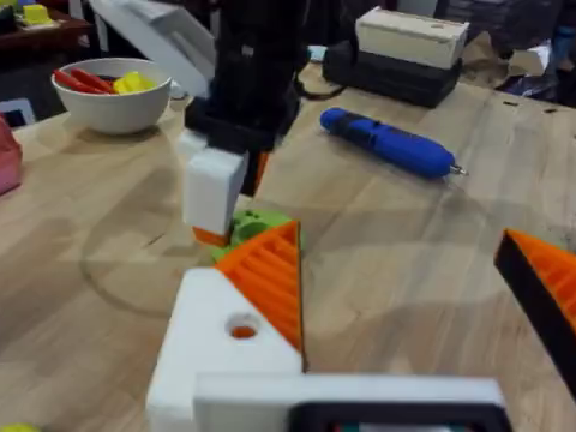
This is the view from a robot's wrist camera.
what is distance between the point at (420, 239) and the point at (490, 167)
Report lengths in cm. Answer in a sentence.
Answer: It comes to 22.4 cm.
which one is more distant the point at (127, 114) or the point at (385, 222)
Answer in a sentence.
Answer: That would be the point at (127, 114).
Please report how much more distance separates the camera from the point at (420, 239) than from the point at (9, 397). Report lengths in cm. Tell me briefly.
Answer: 17.0 cm, approximately.
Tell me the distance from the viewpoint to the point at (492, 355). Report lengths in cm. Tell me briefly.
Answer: Roughly 34.9 cm.
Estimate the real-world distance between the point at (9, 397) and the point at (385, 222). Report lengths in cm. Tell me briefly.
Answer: Just about 37.2 cm.
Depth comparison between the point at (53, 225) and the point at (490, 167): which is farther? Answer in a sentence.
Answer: The point at (490, 167) sits farther back.
